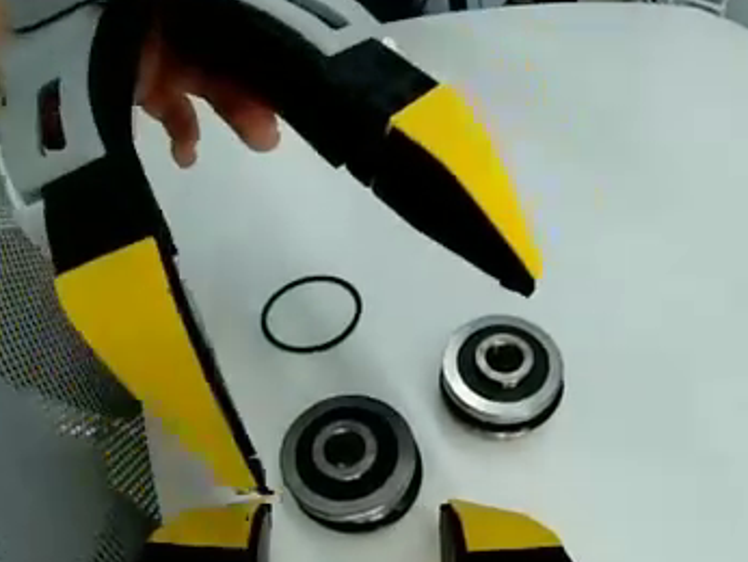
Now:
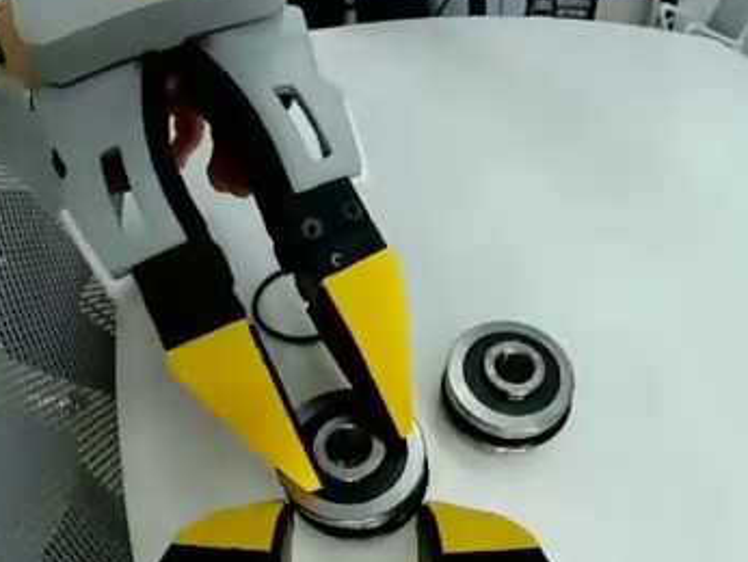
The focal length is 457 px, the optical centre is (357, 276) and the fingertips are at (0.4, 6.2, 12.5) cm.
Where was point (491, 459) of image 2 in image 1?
[489, 445]
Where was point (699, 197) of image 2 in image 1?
[685, 169]
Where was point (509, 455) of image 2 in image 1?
[505, 439]
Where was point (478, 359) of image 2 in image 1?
[470, 354]
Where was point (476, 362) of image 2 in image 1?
[469, 356]
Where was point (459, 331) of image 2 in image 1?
[452, 329]
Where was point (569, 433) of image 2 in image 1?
[562, 415]
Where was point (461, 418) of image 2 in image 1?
[459, 409]
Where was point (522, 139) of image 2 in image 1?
[507, 131]
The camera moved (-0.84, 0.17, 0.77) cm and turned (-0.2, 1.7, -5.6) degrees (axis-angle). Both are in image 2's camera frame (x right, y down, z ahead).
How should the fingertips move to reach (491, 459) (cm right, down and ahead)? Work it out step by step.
In image 1: (489, 445)
Lens distortion: large, but it has little effect on this depth
With the camera's turn undone = (489, 445) rotated by (0.2, -1.7, 5.6) degrees = (457, 453)
Parallax in x = 457 − 491 = -34 px
Pixels from centre = 457 − 357 = 100 px
Depth = (focal length × move right − pixels from centre × move ahead) / parallax = (457 × (-0.84) − 100 × 0.77) / (-34) = (-383.88 − 77) / (-34) = -460.88 / (-34) = 13.6 cm
Right of the camera ≈ 4.4 cm
Down from the camera ≈ 5.9 cm
Offset = (right, down, depth) − fingertips = (4.4, 5.9, 13.6) − (0.4, 6.2, 12.5) = (4.0, -0.3, 1.1) cm
Between the fingers? maybe
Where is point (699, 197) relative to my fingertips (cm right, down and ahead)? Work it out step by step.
In image 1: (685, 169)
Lens distortion: too large to triangulate
Estimated depth ≈ 23.4 cm
Right of the camera ≈ 22.3 cm
Down from the camera ≈ -5.2 cm
Offset = (right, down, depth) − fingertips = (22.3, -5.2, 23.4) − (0.4, 6.2, 12.5) = (21.9, -11.4, 10.9) cm
Between the fingers? no
